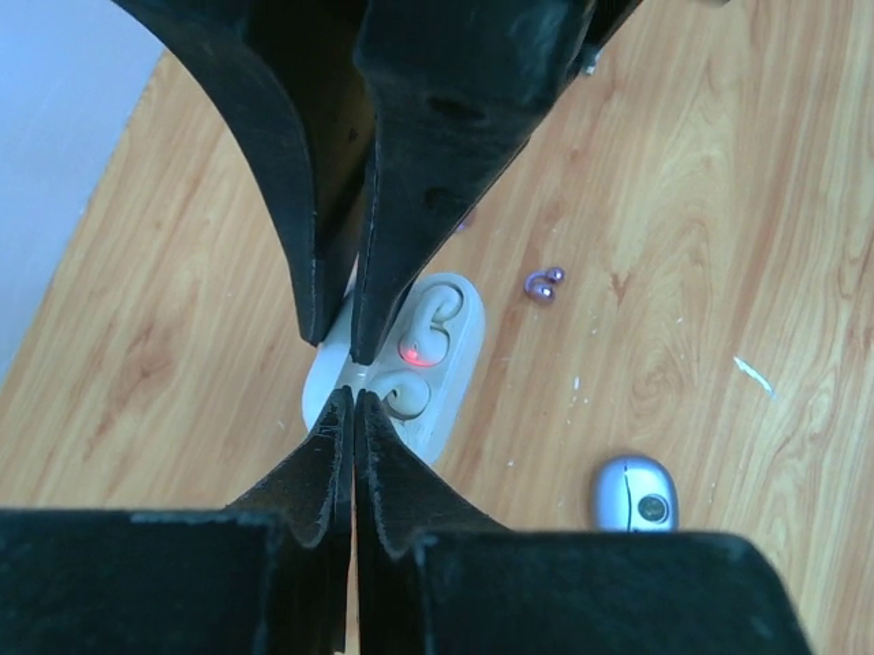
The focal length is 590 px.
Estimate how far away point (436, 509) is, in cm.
7.8
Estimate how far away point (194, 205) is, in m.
0.55
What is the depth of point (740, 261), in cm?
39.1
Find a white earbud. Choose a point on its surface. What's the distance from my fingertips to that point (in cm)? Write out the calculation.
Where the fingertips would meet: pixel (354, 402), depth ≈ 14.9 cm
White earbud: pixel (424, 344), depth ≈ 17.6 cm
Forward = object depth - fingertip depth = 17.6 - 14.9 = 2.7 cm
Right of the fingertips ≈ 2.0 cm
Down from the fingertips ≈ -1.4 cm
Straight-line distance = √(forward² + right² + down²) = √(2.7² + 2.0² + (-1.4)²) = 3.6 cm
